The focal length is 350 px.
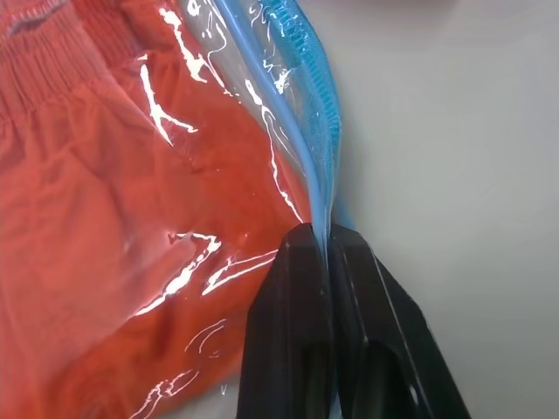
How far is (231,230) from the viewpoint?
0.106 m

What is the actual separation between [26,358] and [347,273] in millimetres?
110

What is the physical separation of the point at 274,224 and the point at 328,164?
0.94 inches

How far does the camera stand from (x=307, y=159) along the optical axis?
3.90 inches

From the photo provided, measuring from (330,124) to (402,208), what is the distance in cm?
3.4

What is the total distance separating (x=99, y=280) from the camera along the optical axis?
0.364 feet

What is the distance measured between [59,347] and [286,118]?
0.102 meters

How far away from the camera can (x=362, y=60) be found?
111mm

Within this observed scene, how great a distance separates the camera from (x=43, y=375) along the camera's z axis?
10.7cm

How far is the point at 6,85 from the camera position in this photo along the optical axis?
0.435 ft

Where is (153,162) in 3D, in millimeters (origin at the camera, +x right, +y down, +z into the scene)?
(-42, -16, 114)

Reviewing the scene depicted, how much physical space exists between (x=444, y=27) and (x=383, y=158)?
4.8cm

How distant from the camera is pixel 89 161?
0.393 ft

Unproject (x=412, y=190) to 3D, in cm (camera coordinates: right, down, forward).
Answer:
(4.1, -0.6, 10.5)

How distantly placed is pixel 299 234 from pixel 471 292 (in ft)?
0.179

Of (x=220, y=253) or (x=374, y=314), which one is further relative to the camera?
(x=220, y=253)

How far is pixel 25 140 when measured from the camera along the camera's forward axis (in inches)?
4.98

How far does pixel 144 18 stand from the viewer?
0.404ft

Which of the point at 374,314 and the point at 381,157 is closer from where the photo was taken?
the point at 374,314

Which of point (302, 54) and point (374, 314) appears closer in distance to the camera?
point (374, 314)

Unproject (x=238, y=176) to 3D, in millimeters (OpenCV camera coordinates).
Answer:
(-13, -11, 108)
